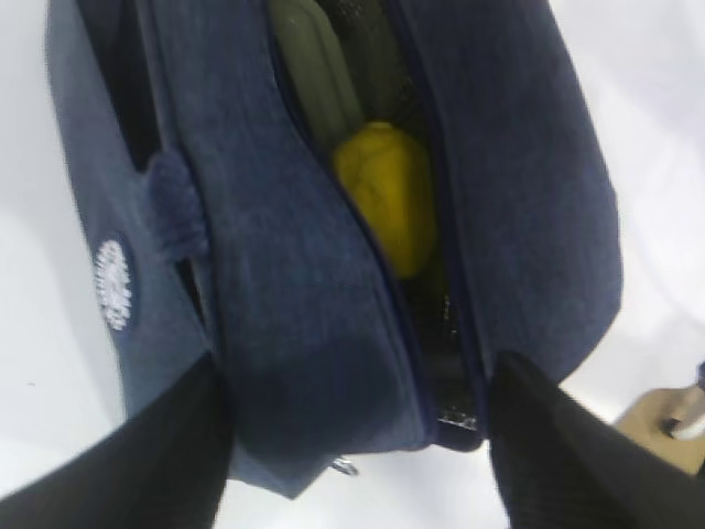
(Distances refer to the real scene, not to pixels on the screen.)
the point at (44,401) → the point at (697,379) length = 447 millimeters.
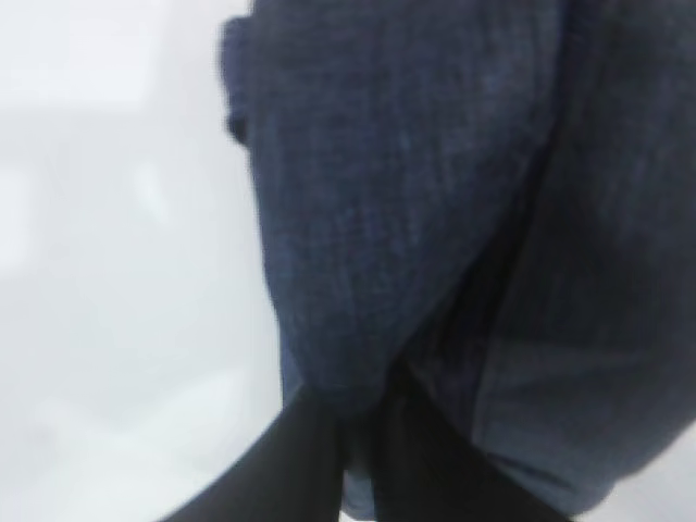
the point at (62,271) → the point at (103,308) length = 32 millimeters.
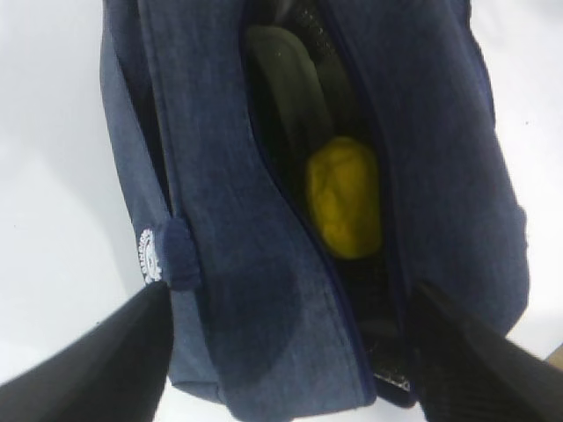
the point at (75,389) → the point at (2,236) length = 249 millimeters.
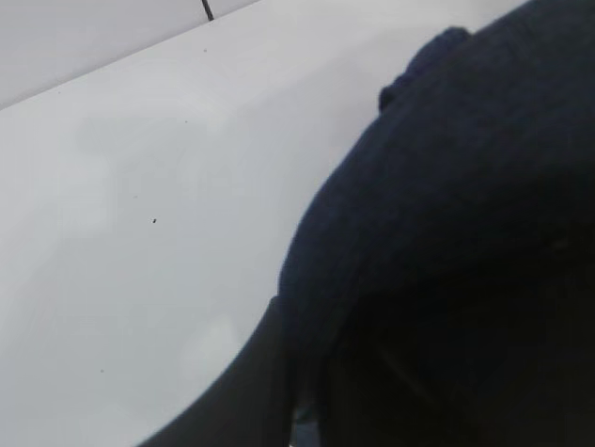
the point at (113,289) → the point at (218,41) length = 220 millimeters.
